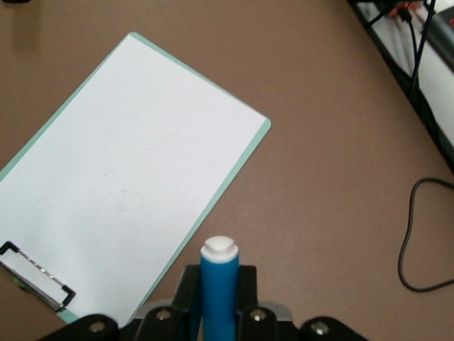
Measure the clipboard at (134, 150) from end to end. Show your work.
Actual size ≈ 30.6 cm
Edges: (27, 289), (195, 72)
Apparent size = sqrt((195 - 27)^2 + (289 - 72)^2) = 274 px
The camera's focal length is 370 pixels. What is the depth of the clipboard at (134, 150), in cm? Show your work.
Depth = focal length * actual size / apparent size = 370 * 30.6 / 274 = 41.3 cm
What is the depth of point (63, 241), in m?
0.401
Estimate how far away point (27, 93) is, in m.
0.450
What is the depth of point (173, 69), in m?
0.468
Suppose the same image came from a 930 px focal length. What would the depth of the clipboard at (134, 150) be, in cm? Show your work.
Depth = focal length * actual size / apparent size = 930 * 30.6 / 274 = 103.9 cm
